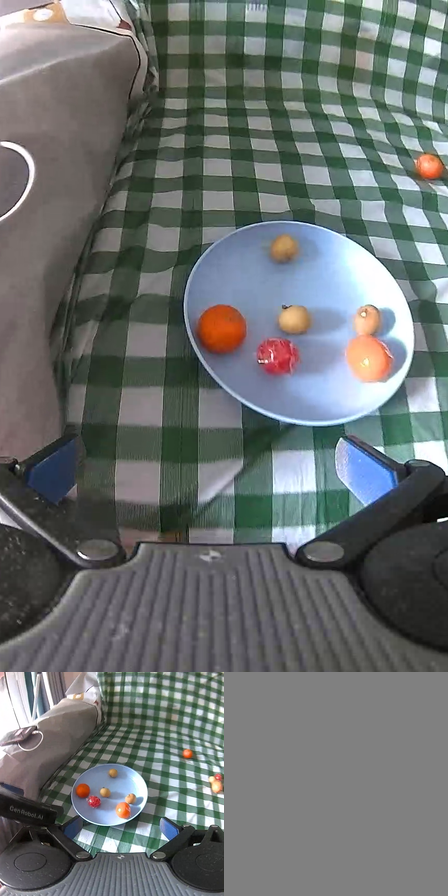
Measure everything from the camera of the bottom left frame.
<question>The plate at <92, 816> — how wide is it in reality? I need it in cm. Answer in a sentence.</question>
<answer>Side to side, the width of the plate at <92, 816> is about 19.0 cm.</answer>
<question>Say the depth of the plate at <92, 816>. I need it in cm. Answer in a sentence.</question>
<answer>The depth of the plate at <92, 816> is 28.8 cm.</answer>
